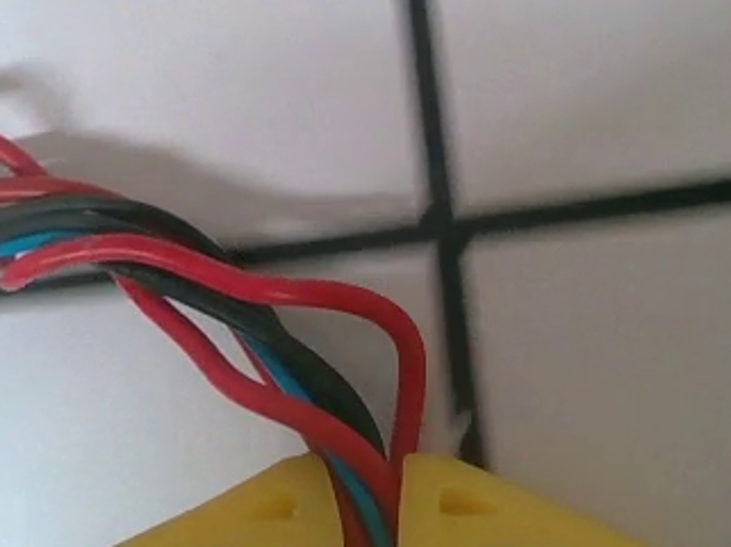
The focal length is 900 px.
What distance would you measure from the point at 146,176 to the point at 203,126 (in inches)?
0.40

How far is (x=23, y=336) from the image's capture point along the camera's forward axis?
121 mm

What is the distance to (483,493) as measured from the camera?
0.275 ft

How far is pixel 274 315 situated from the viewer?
0.11 meters

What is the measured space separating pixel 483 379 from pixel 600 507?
0.058 feet

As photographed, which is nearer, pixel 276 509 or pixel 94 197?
pixel 276 509

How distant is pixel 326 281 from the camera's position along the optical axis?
101 millimetres

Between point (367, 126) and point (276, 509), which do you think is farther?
point (367, 126)

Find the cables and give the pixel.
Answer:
(103, 233)

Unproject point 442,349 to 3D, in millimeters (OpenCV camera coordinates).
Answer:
(9, 8, 104)

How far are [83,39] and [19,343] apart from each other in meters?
0.04

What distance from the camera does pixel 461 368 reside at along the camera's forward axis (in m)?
0.10

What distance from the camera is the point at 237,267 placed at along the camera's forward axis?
0.11 metres

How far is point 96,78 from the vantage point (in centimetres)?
12.0

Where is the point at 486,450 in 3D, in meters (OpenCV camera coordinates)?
(0.013, 0.019, 0.102)

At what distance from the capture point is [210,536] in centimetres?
7.7

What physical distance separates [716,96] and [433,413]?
47 millimetres
